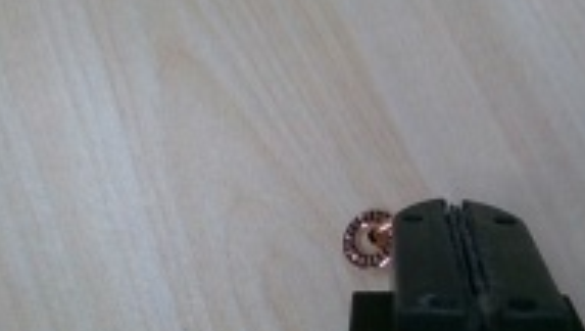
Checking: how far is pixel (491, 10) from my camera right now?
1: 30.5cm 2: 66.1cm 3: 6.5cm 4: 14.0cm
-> 4
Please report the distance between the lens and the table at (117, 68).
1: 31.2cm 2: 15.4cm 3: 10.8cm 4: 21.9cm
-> 2
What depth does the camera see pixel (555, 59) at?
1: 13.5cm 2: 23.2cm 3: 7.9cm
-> 1
